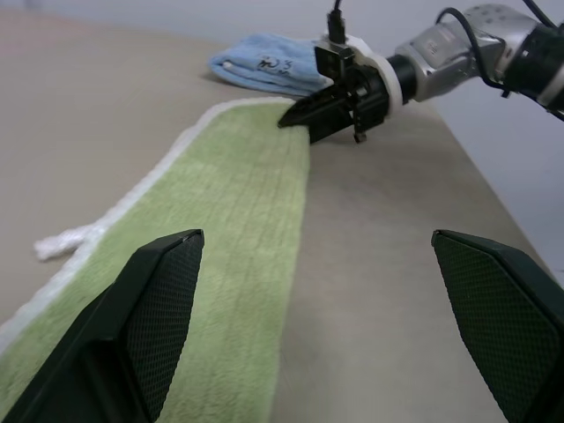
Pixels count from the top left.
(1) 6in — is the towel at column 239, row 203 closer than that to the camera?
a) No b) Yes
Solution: a)
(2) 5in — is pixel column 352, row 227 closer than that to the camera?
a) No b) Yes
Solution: a)
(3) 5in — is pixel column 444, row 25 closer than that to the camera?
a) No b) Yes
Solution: a)
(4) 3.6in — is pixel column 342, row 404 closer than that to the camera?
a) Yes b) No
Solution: b)
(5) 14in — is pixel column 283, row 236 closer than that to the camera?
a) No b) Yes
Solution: b)
